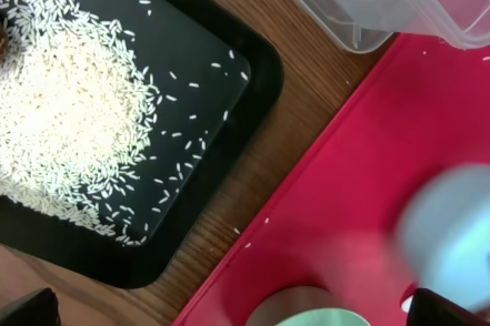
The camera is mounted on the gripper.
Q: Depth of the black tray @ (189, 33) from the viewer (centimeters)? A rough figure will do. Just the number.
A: 23
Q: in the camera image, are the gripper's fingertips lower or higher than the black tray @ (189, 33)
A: lower
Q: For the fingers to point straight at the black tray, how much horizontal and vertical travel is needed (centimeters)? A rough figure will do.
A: left by 3, up by 5
